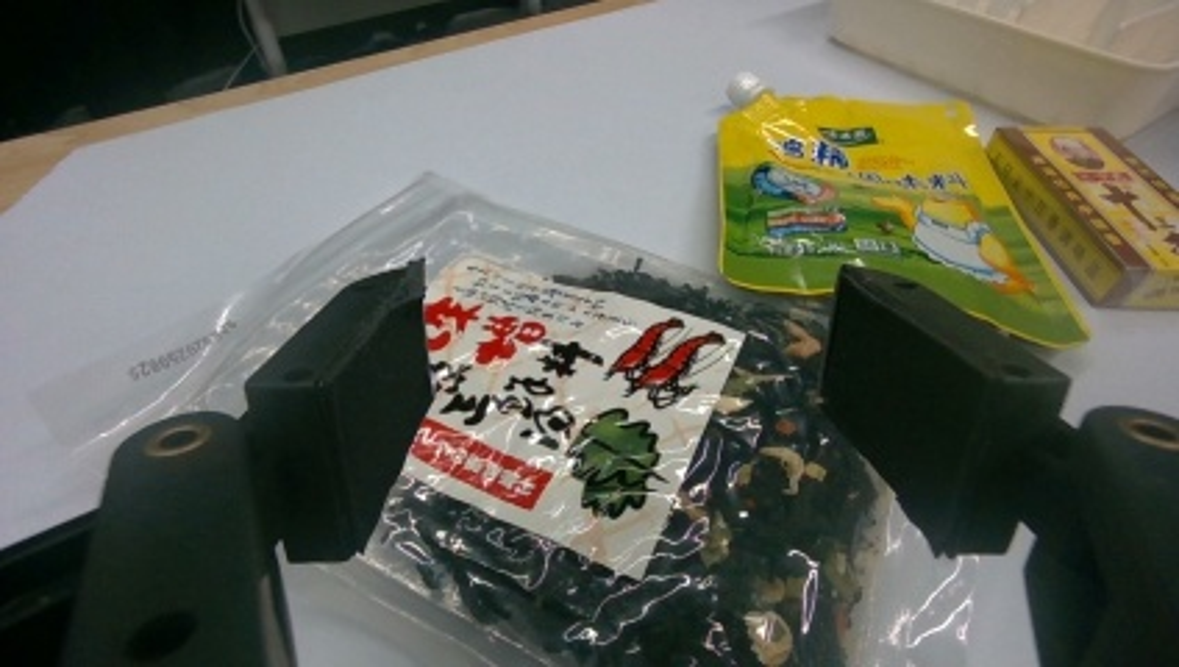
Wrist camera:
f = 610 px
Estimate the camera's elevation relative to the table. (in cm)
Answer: 17.9 cm
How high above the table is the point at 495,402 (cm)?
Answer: 2.4 cm
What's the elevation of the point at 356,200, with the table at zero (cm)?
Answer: 0.0 cm
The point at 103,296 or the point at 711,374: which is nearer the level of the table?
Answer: the point at 103,296
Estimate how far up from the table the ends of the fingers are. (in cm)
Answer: 10.4 cm
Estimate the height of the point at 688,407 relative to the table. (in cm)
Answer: 2.6 cm
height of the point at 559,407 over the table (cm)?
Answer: 2.5 cm
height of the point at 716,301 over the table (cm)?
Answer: 1.7 cm
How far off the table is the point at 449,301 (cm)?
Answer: 1.8 cm
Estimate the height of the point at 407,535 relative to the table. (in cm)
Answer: 1.9 cm
